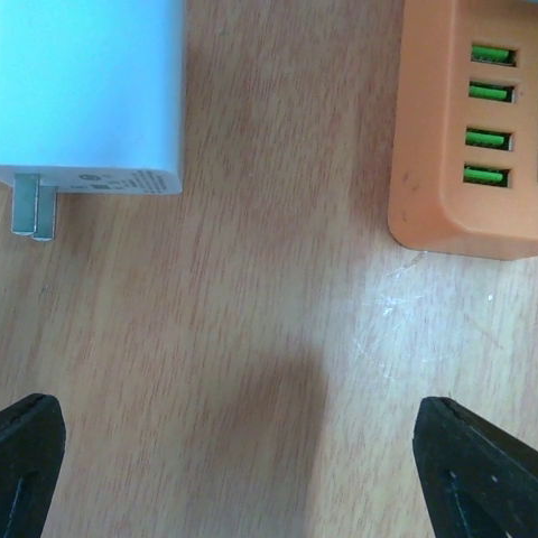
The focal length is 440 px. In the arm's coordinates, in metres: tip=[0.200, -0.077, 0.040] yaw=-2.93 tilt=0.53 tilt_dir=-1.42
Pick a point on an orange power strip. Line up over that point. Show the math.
Orange power strip: at (494, 167)
Where the gripper would land: (235, 388)
Error right in the picture ≈ 0.063 m
Error up in the picture ≈ 0.059 m
Picture right, in the arm's axes = (cos(yaw), sin(yaw)) = (cos(-2.93), sin(-2.93)) = (-0.978, -0.210)
Picture up, in the arm's axes = (-sin(yaw), cos(yaw)) = (0.210, -0.978)
Move = error right × picture right + error up × picture up = 0.063 × (-0.978, -0.210) + 0.059 × (0.210, -0.978) = (-0.049, -0.071) m
Goal = tip + move = (0.200, -0.077) + (-0.049, -0.071) = (0.151, -0.148) m
Distance to move = √((-0.049)² + (-0.071)²) = 0.086 m
Lined up already (within 0.02 m)? 0.086 ≥ 0.02, so no
